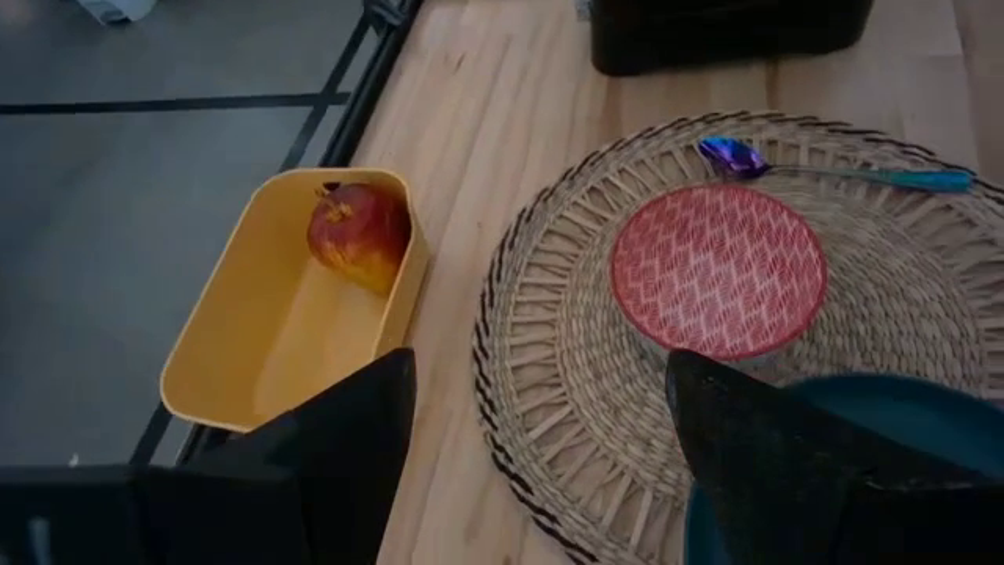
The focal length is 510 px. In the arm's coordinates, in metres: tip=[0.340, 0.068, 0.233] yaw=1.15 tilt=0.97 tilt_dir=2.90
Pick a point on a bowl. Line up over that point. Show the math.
Bowl: pixel (716, 258)
Spot straight below the gripper: (625, 535)
Offset right in the image ≈ 0.075 m
Offset up in the image ≈ 0.138 m
Image right, in the arm's axes = (cos(yaw), sin(yaw)) = (cos(1.15), sin(1.15)) = (0.408, 0.913)
Image up, in the arm's axes = (-sin(yaw), cos(yaw)) = (-0.913, 0.408)
Move = offset right · image right + offset up · image up = 0.075 · (0.408, 0.913) + 0.138 · (-0.913, 0.408) = (-0.095, 0.125) m
New position = tip + move = (0.340, 0.068) + (-0.095, 0.125) = (0.245, 0.193) m
Distance to move = √((-0.095)² + 0.125²) = 0.157 m
Already lined up (within 0.02 m)? 0.157 ≥ 0.02, so no
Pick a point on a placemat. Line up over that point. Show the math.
Placemat: pixel (581, 438)
Spot straight below the gripper: (625, 535)
Offset right in the image ≈ -0.020 m
Offset up in the image ≈ 0.058 m
Image right, in the arm's axes = (cos(yaw), sin(yaw)) = (cos(1.15), sin(1.15)) = (0.408, 0.913)
Image up, in the arm's axes = (-sin(yaw), cos(yaw)) = (-0.913, 0.408)
Move = offset right · image right + offset up · image up = -0.020 · (0.408, 0.913) + 0.058 · (-0.913, 0.408) = (-0.061, 0.005) m
New position = tip + move = (0.340, 0.068) + (-0.061, 0.005) = (0.279, 0.073) m
Distance to move = √((-0.061)² + 0.005²) = 0.061 m
Already lined up (within 0.02 m)? 0.061 ≥ 0.02, so no
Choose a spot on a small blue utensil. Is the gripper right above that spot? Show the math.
Small blue utensil: pixel (738, 162)
Spot straight below the gripper: (625, 535)
Offset right in the image ≈ 0.118 m
Offset up in the image ≈ 0.246 m
Image right, in the arm's axes = (cos(yaw), sin(yaw)) = (cos(1.15), sin(1.15)) = (0.408, 0.913)
Image up, in the arm's axes = (-sin(yaw), cos(yaw)) = (-0.913, 0.408)
Move = offset right · image right + offset up · image up = 0.118 · (0.408, 0.913) + 0.246 · (-0.913, 0.408) = (-0.176, 0.208) m
New position = tip + move = (0.340, 0.068) + (-0.176, 0.208) = (0.164, 0.276) m
Distance to move = √((-0.176)² + 0.208²) = 0.272 m
Lined up (within 0.02 m)? 0.272 ≥ 0.02, so no
